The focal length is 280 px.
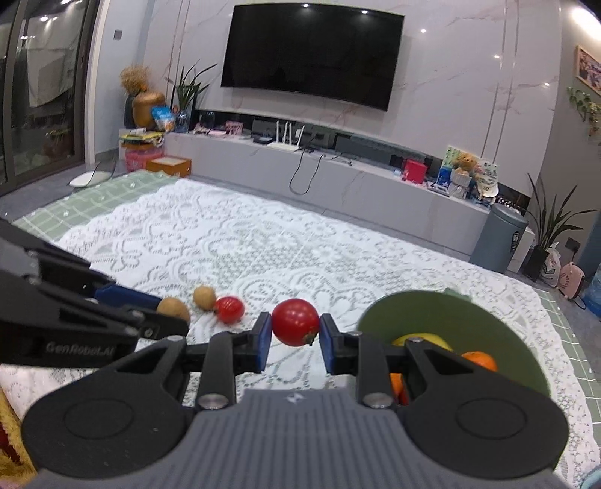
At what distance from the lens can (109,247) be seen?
36.6 centimetres

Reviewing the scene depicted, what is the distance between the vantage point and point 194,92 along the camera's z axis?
75.46 inches

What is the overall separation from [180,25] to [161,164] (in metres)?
1.362

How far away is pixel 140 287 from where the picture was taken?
1.020ft

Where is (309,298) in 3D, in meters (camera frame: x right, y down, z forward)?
(0.017, 0.057, 0.353)

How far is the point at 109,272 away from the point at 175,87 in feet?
7.624

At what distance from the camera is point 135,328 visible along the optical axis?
0.113 meters

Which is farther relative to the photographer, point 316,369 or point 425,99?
point 425,99

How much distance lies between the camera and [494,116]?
1361mm

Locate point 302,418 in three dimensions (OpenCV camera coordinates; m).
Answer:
(0.001, 0.032, 0.047)

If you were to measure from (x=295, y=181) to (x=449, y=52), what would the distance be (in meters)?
1.410

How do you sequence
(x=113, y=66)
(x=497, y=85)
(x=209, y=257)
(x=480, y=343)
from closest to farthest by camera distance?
(x=480, y=343), (x=209, y=257), (x=497, y=85), (x=113, y=66)

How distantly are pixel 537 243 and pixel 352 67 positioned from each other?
5.715 ft

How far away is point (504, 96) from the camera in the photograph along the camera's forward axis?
4.153ft

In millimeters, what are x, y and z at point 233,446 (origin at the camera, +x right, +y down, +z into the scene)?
(-11, 35, 41)

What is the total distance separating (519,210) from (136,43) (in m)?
3.656

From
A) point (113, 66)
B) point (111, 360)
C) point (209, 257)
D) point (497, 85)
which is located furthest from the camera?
point (113, 66)

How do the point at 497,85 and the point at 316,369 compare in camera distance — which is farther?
the point at 497,85

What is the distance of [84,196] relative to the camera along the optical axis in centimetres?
51.0

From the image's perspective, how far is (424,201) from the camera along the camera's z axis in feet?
5.124

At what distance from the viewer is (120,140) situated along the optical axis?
203.0 cm

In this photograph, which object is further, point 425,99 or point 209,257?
point 425,99

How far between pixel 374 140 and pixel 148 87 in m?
2.113
